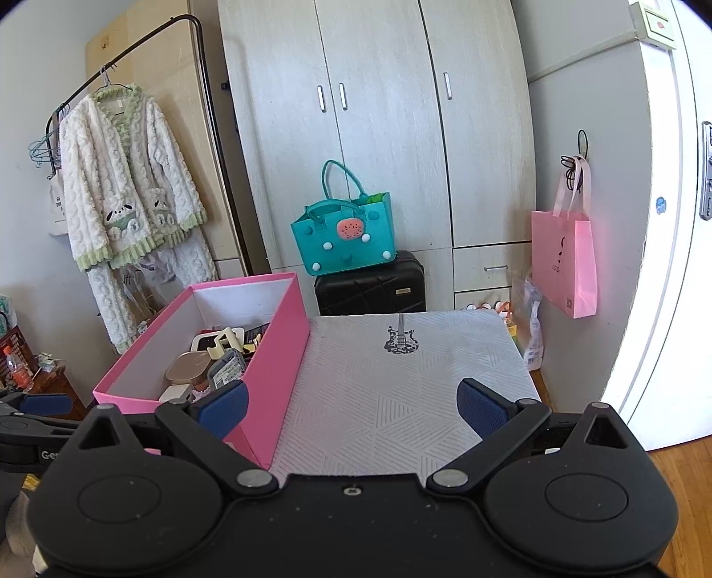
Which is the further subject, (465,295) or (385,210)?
(465,295)

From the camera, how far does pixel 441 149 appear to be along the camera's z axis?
3.382ft

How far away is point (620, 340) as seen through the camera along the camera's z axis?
602 mm

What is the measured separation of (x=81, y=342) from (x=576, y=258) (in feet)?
6.752

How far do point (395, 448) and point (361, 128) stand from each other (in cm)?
103.1

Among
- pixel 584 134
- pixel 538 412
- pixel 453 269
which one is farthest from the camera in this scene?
pixel 453 269

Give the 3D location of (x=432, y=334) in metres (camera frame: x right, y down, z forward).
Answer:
(0.128, 0.039, 0.509)

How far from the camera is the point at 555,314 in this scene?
1021 millimetres

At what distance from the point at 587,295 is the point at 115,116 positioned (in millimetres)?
1608

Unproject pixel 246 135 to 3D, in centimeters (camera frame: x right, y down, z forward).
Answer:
(-37.8, -63.5, 104.6)

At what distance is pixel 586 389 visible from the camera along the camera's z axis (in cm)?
78.9

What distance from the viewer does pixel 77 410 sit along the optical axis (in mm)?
915

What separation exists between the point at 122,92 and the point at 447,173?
49.74 inches

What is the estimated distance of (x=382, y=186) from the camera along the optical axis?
1117 millimetres

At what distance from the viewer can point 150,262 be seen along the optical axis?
136.8 centimetres

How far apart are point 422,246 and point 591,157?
0.709 metres

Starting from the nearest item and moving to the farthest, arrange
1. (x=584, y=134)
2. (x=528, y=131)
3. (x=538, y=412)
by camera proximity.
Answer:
(x=538, y=412) < (x=584, y=134) < (x=528, y=131)

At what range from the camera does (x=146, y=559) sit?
3.2cm

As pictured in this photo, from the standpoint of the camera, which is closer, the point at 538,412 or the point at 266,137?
the point at 538,412

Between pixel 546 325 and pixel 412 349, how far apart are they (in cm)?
90.6

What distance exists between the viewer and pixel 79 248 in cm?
77.6

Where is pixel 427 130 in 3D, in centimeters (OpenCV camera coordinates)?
(26.5, -61.8, 100.2)
